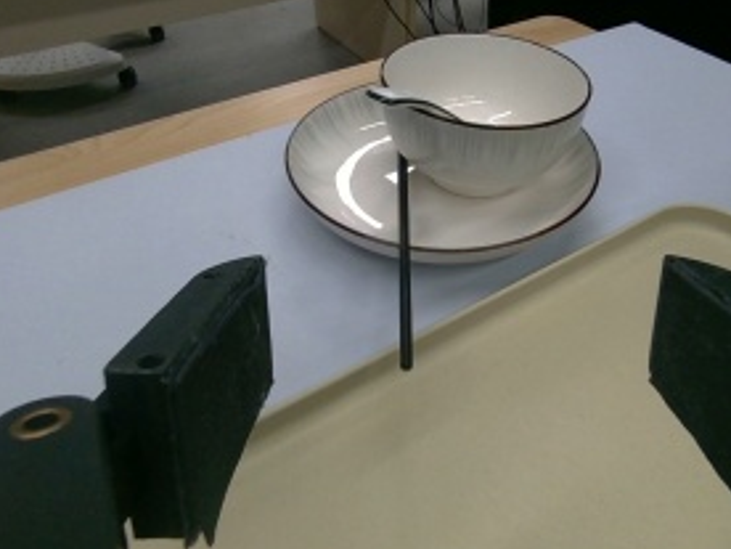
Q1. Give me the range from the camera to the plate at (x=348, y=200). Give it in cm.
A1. That's 33.7 cm.

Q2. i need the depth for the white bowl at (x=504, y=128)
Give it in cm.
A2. 26.9 cm.

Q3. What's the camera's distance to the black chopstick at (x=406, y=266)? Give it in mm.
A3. About 252 mm from the camera.

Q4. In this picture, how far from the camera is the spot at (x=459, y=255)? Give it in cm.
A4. I'd say 27.2 cm.

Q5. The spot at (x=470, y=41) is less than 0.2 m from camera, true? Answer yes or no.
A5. No.

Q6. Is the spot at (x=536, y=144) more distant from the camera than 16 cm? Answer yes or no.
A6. Yes.

